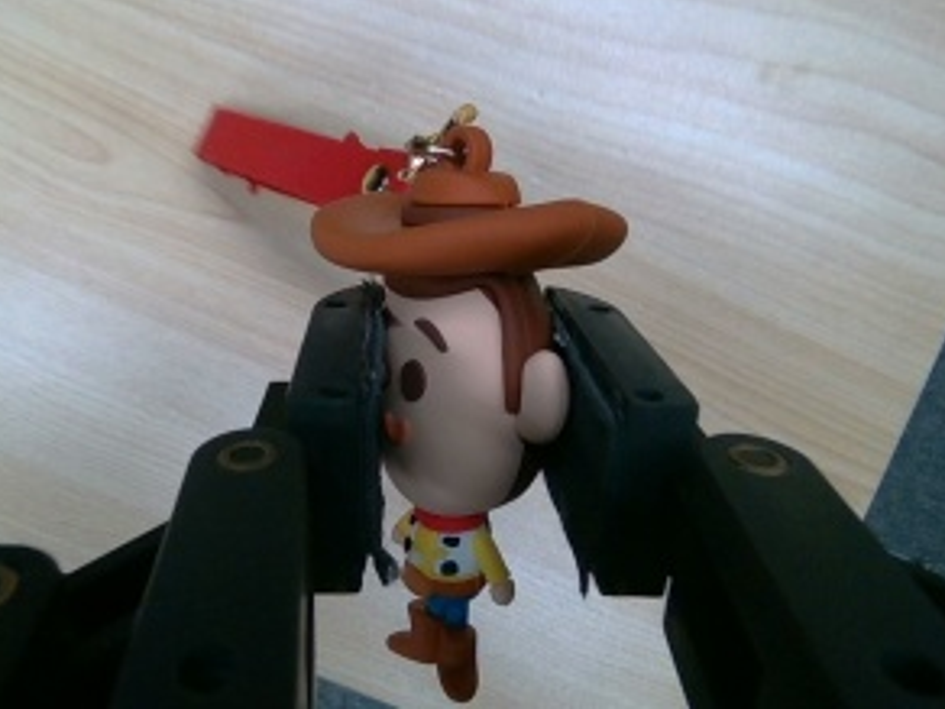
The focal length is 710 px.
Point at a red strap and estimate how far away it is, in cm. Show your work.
Position in the image: (286, 160)
Opposite edges: (294, 196), (307, 132)
Size in the image = sqrt((307 - 294)^2 + (196 - 132)^2) = 65 px
True size: about 2.0 cm
Distance = focal length * true size / size in the image = 710 * 2.0 / 65 = 21.8 cm
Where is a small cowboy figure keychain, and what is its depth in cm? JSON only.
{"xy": [454, 244], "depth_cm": 8.9}
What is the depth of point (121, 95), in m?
0.228
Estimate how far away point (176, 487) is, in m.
0.235
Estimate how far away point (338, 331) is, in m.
0.092
